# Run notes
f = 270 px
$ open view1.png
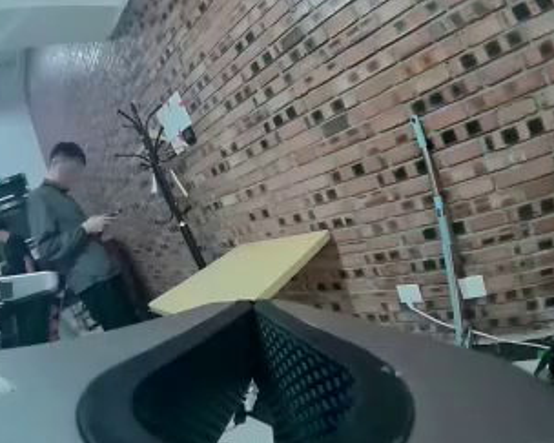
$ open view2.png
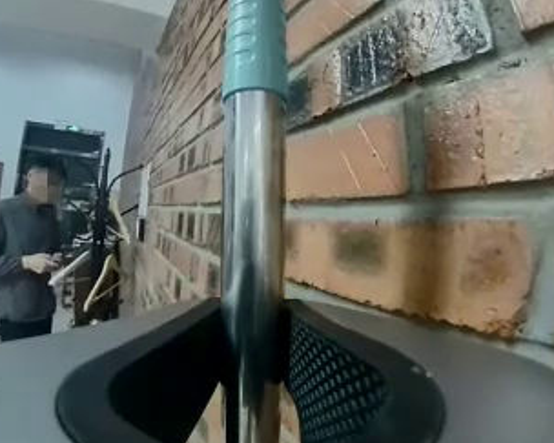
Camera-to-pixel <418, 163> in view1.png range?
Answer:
Estimated at 848 mm.
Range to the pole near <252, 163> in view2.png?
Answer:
It's about 99 mm away.
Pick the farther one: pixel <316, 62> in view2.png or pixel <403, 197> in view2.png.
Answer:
I think pixel <316, 62> in view2.png.
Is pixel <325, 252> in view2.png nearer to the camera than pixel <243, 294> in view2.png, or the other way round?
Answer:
Closer: pixel <243, 294> in view2.png
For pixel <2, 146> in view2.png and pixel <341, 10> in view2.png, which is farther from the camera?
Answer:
pixel <2, 146> in view2.png
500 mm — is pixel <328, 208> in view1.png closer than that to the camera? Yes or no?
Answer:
No
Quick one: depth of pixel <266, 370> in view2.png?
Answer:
The camera is 105 mm from pixel <266, 370> in view2.png.
